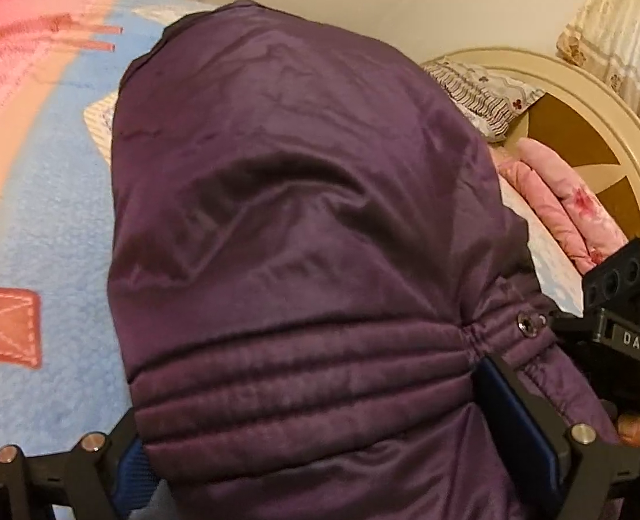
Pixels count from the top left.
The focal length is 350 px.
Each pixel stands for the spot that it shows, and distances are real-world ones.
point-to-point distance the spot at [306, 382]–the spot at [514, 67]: 1.76 m
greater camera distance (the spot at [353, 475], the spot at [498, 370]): the spot at [498, 370]
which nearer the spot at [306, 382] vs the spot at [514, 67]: the spot at [306, 382]
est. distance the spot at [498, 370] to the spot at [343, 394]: 0.05 m
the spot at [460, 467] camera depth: 0.08 m
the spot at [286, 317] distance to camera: 0.08 m
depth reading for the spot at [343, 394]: 0.07 m
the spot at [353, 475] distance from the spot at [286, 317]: 0.04 m
